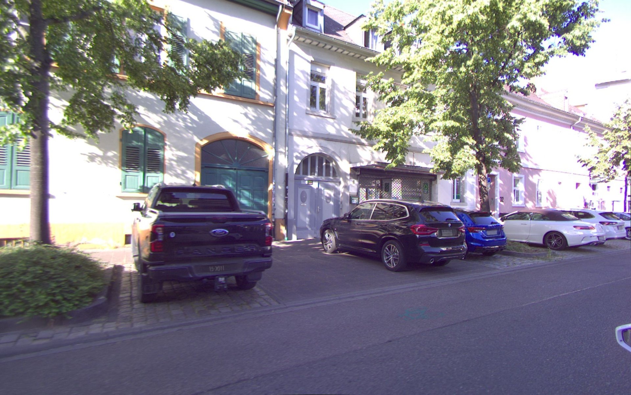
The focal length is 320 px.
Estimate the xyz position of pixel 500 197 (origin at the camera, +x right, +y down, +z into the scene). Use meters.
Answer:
(11.80, -0.16, 20.95)

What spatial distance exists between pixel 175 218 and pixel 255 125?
28.5 feet

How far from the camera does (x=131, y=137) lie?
10.3m

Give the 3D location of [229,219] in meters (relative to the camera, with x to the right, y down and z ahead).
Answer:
(-1.30, 0.28, 4.77)

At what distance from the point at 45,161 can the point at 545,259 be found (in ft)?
39.7

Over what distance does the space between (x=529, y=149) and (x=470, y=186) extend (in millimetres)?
7247

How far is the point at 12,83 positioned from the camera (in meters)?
4.88

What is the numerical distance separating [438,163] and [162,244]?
352 inches

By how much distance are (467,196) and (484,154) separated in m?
8.13

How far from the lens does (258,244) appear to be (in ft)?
16.3

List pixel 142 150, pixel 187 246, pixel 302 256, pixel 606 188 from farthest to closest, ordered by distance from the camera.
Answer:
pixel 606 188 → pixel 142 150 → pixel 302 256 → pixel 187 246

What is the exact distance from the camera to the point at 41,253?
469 cm

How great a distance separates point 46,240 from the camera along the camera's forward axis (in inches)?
220

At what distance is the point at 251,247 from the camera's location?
4975mm

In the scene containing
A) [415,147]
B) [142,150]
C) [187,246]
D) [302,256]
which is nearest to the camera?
[187,246]

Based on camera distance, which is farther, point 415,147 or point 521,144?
point 521,144

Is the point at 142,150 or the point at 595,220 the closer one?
the point at 142,150

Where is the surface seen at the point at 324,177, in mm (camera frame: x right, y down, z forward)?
(286, -945, 14379)

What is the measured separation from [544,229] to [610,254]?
2.03m

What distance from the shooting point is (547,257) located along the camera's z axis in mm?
9826

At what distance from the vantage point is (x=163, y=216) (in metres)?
4.21

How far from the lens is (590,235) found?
37.2ft

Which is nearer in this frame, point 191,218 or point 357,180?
point 191,218
